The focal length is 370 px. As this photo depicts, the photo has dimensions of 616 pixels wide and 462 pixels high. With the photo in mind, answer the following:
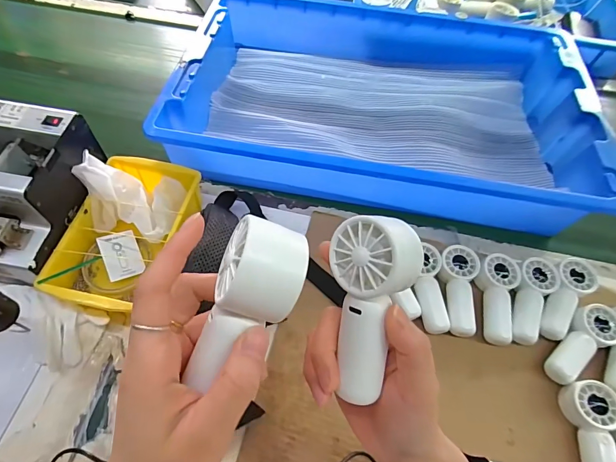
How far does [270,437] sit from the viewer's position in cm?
40.5

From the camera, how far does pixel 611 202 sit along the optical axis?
1.558 ft

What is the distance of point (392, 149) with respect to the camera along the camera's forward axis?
628 mm

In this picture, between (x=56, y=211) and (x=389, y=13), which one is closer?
(x=56, y=211)

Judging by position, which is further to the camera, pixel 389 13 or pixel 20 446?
pixel 389 13

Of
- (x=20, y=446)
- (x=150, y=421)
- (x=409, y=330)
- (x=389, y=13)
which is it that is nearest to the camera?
(x=150, y=421)

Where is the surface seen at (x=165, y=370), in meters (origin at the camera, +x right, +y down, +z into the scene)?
(-0.065, 0.063, 0.170)

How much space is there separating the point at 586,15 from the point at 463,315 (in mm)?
813

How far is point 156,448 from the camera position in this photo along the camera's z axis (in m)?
0.16

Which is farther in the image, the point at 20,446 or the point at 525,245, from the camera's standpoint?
the point at 525,245

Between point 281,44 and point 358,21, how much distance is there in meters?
0.16

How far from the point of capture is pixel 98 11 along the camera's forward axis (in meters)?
0.78

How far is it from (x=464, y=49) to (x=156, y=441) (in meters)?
0.77

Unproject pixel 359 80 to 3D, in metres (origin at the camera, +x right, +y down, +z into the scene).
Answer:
(0.097, -0.292, 0.708)

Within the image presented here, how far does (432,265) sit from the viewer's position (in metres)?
0.49

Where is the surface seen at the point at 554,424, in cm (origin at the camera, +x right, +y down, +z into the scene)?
(26.6, 20.9, 43.9)

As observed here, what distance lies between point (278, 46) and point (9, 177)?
0.54 metres

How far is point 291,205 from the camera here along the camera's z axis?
55.6cm

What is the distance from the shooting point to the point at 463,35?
68.1cm

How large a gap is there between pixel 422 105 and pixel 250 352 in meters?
0.62

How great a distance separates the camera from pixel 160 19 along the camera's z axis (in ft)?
2.55

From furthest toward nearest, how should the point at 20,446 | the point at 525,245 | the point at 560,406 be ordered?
the point at 525,245
the point at 560,406
the point at 20,446

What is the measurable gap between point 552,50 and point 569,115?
0.16 metres
